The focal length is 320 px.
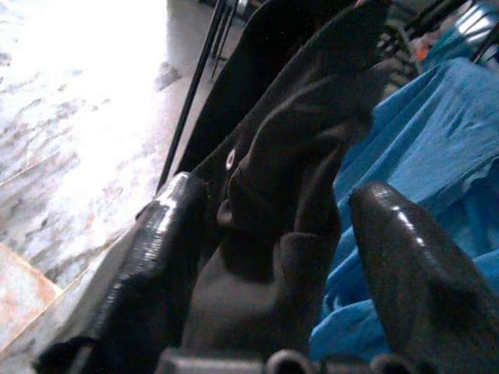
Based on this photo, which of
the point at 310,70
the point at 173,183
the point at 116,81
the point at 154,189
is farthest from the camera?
the point at 116,81

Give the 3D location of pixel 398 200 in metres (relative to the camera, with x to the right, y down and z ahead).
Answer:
(0.038, 0.004, 0.081)

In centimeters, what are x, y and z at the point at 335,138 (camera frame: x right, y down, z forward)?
(2.7, -1.4, 9.8)

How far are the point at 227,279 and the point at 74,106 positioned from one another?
110.0 cm

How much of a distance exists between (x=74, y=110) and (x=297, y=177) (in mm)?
1095

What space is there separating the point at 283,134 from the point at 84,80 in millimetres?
1198

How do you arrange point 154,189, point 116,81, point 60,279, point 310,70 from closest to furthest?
point 310,70 → point 60,279 → point 154,189 → point 116,81

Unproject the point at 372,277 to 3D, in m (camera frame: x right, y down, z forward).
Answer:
(0.033, 0.025, 0.083)

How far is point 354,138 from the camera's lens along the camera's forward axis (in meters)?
0.100

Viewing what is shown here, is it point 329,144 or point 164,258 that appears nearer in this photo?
point 164,258

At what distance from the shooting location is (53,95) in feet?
3.316

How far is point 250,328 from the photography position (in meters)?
0.095

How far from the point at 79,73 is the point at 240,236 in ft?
3.985

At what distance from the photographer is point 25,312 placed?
66.7 centimetres

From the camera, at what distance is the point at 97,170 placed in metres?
0.914

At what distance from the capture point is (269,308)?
0.318 feet

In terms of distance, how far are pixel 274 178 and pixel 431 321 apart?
0.215 ft

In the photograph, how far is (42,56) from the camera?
108.9cm

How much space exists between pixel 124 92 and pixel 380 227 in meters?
1.206

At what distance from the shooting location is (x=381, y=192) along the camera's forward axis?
0.285 ft

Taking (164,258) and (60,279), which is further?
(60,279)

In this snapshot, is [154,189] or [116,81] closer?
[154,189]

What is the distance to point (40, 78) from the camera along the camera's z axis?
1.030 m
